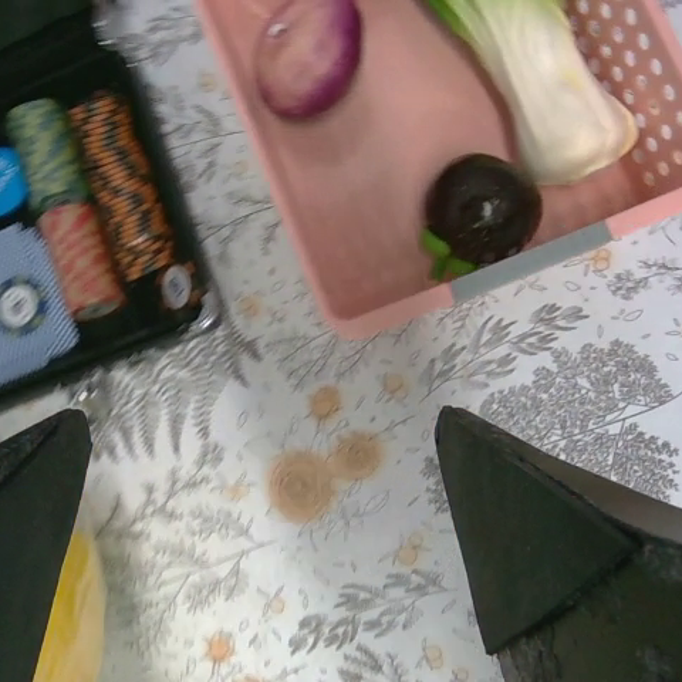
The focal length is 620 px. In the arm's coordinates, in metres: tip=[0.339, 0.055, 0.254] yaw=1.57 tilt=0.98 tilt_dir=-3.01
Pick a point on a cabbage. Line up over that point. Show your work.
Cabbage: pixel (546, 84)
Where the gripper would land: (341, 412)
Gap right in the picture ≈ 0.117 m
Gap up in the picture ≈ 0.177 m
Picture right, in the arm's axes = (cos(yaw), sin(yaw)) = (cos(1.57), sin(1.57)) = (0.001, 1.000)
Picture up, in the arm's axes = (-sin(yaw), cos(yaw)) = (-1.000, 0.001)
Move = gap right × picture right + gap up × picture up = 0.117 × (0.001, 1.000) + 0.177 × (-1.000, 0.001) = (-0.177, 0.117) m
New position = tip + move = (0.339, 0.055) + (-0.177, 0.117) = (0.162, 0.172) m
Length of the move = √((-0.177)² + 0.117²) = 0.212 m
Lined up before moving (within 0.02 m)? 0.212 ≥ 0.02, so no
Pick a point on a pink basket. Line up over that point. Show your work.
Pink basket: pixel (652, 70)
Where the gripper would land: (341, 412)
Gap right in the picture ≈ 0.166 m
Gap up in the picture ≈ 0.174 m
Picture right, in the arm's axes = (cos(yaw), sin(yaw)) = (cos(1.57), sin(1.57)) = (0.001, 1.000)
Picture up, in the arm's axes = (-sin(yaw), cos(yaw)) = (-1.000, 0.001)
Move = gap right × picture right + gap up × picture up = 0.166 × (0.001, 1.000) + 0.174 × (-1.000, 0.001) = (-0.174, 0.166) m
New position = tip + move = (0.339, 0.055) + (-0.174, 0.166) = (0.165, 0.221) m
Length of the move = √((-0.174)² + 0.166²) = 0.240 m
Lined up before moving (within 0.02 m)? 0.240 ≥ 0.02, so no
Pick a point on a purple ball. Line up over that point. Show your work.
Purple ball: pixel (310, 50)
Where the gripper would land: (341, 412)
Gap right in the picture ≈ -0.010 m
Gap up in the picture ≈ 0.206 m
Picture right, in the arm's axes = (cos(yaw), sin(yaw)) = (cos(1.57), sin(1.57)) = (0.001, 1.000)
Picture up, in the arm's axes = (-sin(yaw), cos(yaw)) = (-1.000, 0.001)
Move = gap right × picture right + gap up × picture up = -0.010 × (0.001, 1.000) + 0.206 × (-1.000, 0.001) = (-0.206, -0.010) m
New position = tip + move = (0.339, 0.055) + (-0.206, -0.010) = (0.133, 0.045) m
Length of the move = √((-0.206)² + (-0.010)²) = 0.206 m
Lined up before moving (within 0.02 m)? 0.206 ≥ 0.02, so no
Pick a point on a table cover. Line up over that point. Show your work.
Table cover: pixel (681, 355)
Where the gripper would land: (341, 412)
Gap right in the picture ≈ 0.199 m
Gap up in the picture ≈ 0.034 m
Picture right, in the arm's axes = (cos(yaw), sin(yaw)) = (cos(1.57), sin(1.57)) = (0.001, 1.000)
Picture up, in the arm's axes = (-sin(yaw), cos(yaw)) = (-1.000, 0.001)
Move = gap right × picture right + gap up × picture up = 0.199 × (0.001, 1.000) + 0.034 × (-1.000, 0.001) = (-0.034, 0.199) m
New position = tip + move = (0.339, 0.055) + (-0.034, 0.199) = (0.305, 0.254) m
Length of the move = √((-0.034)² + 0.199²) = 0.202 m
Lined up before moving (within 0.02 m)? 0.202 ≥ 0.02, so no
